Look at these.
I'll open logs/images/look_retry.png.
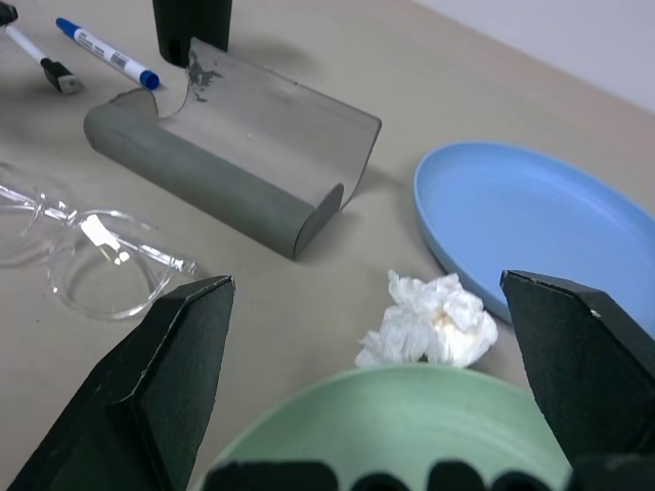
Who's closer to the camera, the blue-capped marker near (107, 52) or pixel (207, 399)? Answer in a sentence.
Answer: Between the blue-capped marker near (107, 52) and pixel (207, 399), the one closer to the camera is pixel (207, 399).
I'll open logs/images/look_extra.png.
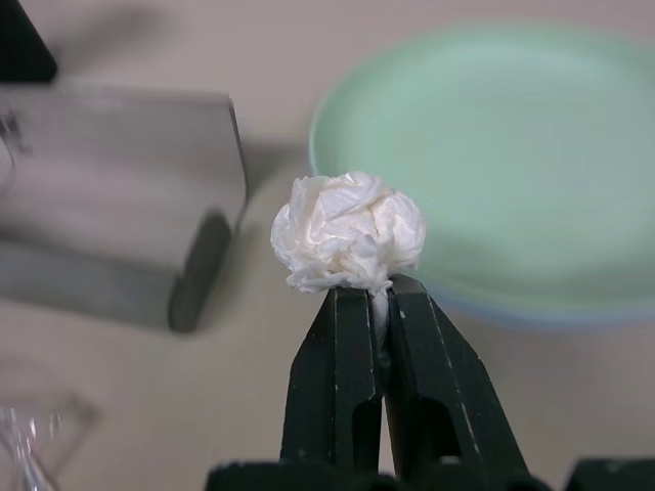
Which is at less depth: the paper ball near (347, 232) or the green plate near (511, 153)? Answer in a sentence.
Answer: Between the paper ball near (347, 232) and the green plate near (511, 153), the one that comes first in depth is the paper ball.
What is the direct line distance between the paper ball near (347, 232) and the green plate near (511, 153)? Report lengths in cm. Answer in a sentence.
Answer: A straight line from the paper ball near (347, 232) to the green plate near (511, 153) would be 14.6 centimeters long.
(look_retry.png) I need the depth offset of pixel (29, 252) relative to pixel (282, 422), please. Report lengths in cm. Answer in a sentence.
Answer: Pixel (29, 252) is more remote from the camera than pixel (282, 422) by 3.6 centimeters.
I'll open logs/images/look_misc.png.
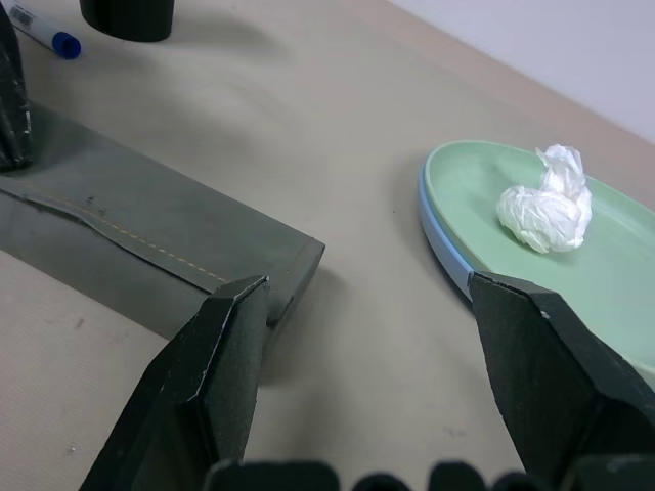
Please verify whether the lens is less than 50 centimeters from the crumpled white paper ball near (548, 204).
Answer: yep
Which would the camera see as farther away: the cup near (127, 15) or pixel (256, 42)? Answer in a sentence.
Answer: In this photo, of the cup near (127, 15) and pixel (256, 42), the more distant one is pixel (256, 42).
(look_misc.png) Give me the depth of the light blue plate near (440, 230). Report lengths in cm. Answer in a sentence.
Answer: The light blue plate near (440, 230) lies at roughly 18.0 centimeters from the camera.
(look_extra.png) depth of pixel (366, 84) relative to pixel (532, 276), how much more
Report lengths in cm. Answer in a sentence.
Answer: Behind pixel (532, 276), at a greater camera distance, sits pixel (366, 84), by 5.3 centimeters.
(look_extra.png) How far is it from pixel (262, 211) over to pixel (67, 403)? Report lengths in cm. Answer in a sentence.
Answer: The Euclidean distance from pixel (262, 211) to pixel (67, 403) measures 11.3 centimeters.
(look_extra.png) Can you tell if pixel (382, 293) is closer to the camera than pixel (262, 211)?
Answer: yep
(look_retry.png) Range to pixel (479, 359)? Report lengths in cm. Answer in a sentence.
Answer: Looking through the camera, pixel (479, 359) is about 20.0 centimeters away.
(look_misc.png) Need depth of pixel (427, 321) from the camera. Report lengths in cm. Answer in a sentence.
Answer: From the lens, pixel (427, 321) is about 17.2 centimeters away.
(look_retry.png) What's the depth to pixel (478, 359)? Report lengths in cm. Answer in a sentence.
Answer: In camera coordinates, pixel (478, 359) has a depth of 20.0 centimeters.
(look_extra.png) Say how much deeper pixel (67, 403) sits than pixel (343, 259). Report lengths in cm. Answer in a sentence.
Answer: Along the optical axis, pixel (67, 403) lies beyond pixel (343, 259) by 7.3 centimeters.
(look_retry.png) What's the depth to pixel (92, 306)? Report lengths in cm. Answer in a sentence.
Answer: The distance between the lens and pixel (92, 306) is 17.6 centimeters.
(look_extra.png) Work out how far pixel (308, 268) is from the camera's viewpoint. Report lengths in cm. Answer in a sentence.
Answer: The distance between the lens and pixel (308, 268) is 8.6 centimeters.
